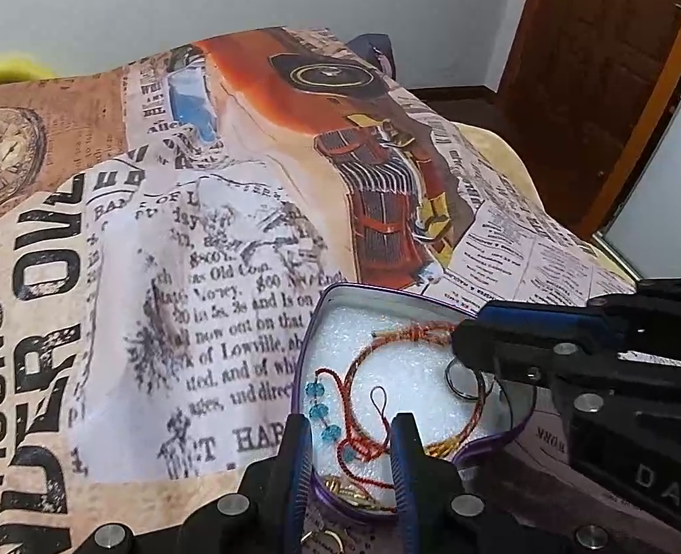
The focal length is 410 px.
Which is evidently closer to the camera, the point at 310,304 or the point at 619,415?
the point at 619,415

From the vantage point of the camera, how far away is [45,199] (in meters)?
0.193

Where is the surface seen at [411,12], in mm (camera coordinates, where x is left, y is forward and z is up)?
(-272, 1400, 1078)

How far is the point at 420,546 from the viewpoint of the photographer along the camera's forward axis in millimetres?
66

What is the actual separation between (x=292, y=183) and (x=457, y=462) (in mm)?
188

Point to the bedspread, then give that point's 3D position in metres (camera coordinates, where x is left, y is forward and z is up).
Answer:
[16, 327], at (0.160, 0.155, -0.019)

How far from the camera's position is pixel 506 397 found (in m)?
0.153

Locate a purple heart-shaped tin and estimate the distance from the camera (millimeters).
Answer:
[332, 291], 177 millimeters

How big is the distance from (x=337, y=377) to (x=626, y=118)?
180.6cm

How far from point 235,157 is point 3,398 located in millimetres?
284

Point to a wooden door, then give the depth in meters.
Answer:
(606, 25), 1.216 meters

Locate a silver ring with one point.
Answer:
(460, 377)

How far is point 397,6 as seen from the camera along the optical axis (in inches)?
53.10

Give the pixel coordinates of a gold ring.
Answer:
(321, 552)

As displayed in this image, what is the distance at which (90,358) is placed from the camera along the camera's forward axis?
0.150m

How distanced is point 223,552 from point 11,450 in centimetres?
14.1

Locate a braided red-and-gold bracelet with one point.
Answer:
[414, 333]

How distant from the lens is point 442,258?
0.243 metres

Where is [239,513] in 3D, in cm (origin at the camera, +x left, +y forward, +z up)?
(2.1, 7.2, -4.7)

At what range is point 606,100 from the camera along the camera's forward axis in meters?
1.376

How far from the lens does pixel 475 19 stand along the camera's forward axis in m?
1.580

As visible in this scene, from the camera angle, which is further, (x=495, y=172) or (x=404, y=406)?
(x=495, y=172)

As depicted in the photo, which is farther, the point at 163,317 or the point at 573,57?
the point at 573,57
